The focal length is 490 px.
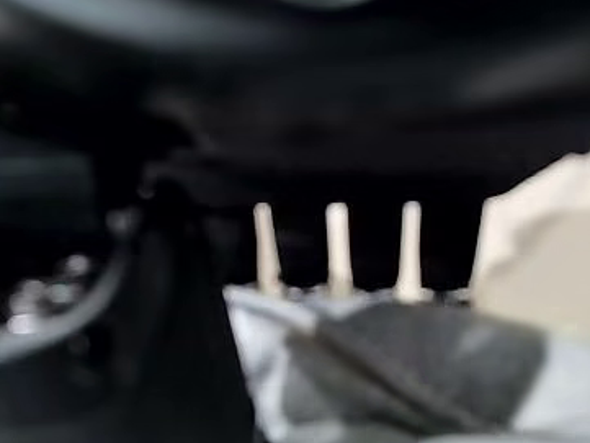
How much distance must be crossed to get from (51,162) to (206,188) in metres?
0.025

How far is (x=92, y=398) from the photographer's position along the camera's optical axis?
2.47 inches

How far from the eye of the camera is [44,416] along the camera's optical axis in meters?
0.061

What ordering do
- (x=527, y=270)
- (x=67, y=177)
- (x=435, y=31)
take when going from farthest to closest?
(x=527, y=270)
(x=67, y=177)
(x=435, y=31)

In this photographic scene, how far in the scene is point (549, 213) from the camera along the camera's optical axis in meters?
0.248

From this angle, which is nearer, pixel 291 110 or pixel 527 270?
pixel 291 110

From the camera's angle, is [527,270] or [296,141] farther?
[527,270]

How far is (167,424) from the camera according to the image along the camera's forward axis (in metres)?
0.071

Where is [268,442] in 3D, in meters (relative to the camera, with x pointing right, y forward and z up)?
(-0.006, 0.102, -0.047)

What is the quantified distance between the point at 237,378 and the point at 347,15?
5.9 centimetres

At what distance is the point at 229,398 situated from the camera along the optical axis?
0.080m

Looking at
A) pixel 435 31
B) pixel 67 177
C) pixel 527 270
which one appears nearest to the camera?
pixel 435 31

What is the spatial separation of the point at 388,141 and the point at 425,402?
0.077 meters

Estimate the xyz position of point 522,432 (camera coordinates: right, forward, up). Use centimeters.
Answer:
(5.2, 10.2, -4.8)

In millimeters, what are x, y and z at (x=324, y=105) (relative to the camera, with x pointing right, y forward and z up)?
(3, 54, 12)

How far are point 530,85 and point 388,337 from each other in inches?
3.38

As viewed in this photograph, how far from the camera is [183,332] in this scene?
2.84 inches

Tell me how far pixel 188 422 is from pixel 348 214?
0.052 meters

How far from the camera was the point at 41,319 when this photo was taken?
65 millimetres

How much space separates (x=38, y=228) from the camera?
0.235 ft

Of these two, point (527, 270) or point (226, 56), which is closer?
point (226, 56)

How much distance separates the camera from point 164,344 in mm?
69
